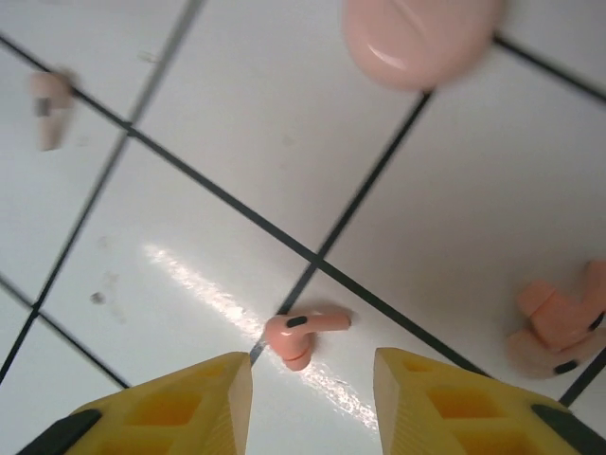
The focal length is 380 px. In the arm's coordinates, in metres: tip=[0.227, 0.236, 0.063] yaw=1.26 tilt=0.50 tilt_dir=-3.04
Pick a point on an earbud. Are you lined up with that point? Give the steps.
Earbud: pixel (303, 333)
Going straight down, the gripper lands at: (338, 321)
Offset right in the image ≈ -0.013 m
Offset up in the image ≈ -0.003 m
Image right, in the arm's axes = (cos(yaw), sin(yaw)) = (cos(1.26), sin(1.26)) = (0.306, 0.952)
Image up, in the arm's axes = (-sin(yaw), cos(yaw)) = (-0.952, 0.306)
Move = offset right · image right + offset up · image up = -0.013 · (0.306, 0.952) + (-0.003) · (-0.952, 0.306) = (-0.001, -0.013) m
Goal = tip + move = (0.227, 0.236) + (-0.001, -0.013) = (0.226, 0.223) m
Length of the move = √((-0.001)² + (-0.013)²) = 0.013 m
Lined up (within 0.02 m)? 0.013 < 0.02, so yes
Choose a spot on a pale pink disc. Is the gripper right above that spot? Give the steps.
Pale pink disc: pixel (418, 38)
Going straight down, the gripper lands at: (338, 321)
Offset right in the image ≈ 0.030 m
Offset up in the image ≈ 0.094 m
Image right, in the arm's axes = (cos(yaw), sin(yaw)) = (cos(1.26), sin(1.26)) = (0.306, 0.952)
Image up, in the arm's axes = (-sin(yaw), cos(yaw)) = (-0.952, 0.306)
Move = offset right · image right + offset up · image up = 0.030 · (0.306, 0.952) + 0.094 · (-0.952, 0.306) = (-0.080, 0.057) m
Goal = tip + move = (0.227, 0.236) + (-0.080, 0.057) = (0.147, 0.293) m
Length of the move = √((-0.080)² + 0.057²) = 0.098 m
Lined up (within 0.02 m)? 0.098 ≥ 0.02, so no
